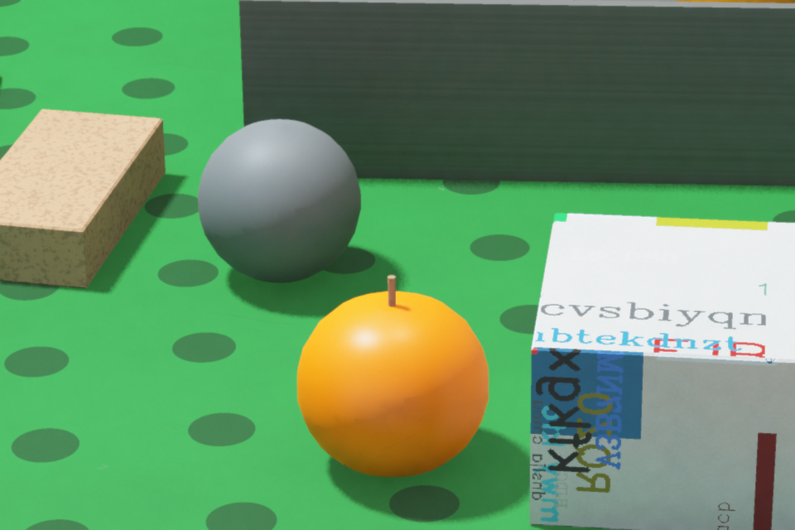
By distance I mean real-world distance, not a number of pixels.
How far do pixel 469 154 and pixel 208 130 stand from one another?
0.119 metres

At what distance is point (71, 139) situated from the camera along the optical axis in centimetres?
112.8

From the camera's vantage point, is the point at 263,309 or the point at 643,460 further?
the point at 263,309

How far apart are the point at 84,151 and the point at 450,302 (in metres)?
0.164

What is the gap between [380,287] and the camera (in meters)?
1.066

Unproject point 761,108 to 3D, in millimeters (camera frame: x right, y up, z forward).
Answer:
(142, 61, 1126)

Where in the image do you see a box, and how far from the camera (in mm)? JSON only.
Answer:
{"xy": [74, 193], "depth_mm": 1084}

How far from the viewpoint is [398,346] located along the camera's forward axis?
91.3cm

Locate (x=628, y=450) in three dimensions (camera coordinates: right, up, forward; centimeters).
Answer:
(7.2, -5.8, 90.0)

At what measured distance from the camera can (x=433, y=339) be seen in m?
0.918

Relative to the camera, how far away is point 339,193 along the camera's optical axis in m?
1.043

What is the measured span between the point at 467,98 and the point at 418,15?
4.0 cm

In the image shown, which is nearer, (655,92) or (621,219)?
(621,219)

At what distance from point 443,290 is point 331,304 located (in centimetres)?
4.2

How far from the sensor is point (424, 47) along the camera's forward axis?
3.687 ft

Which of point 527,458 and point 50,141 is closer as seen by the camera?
point 527,458

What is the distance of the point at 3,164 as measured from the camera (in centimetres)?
110.8

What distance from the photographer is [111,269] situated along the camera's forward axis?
1.081 metres
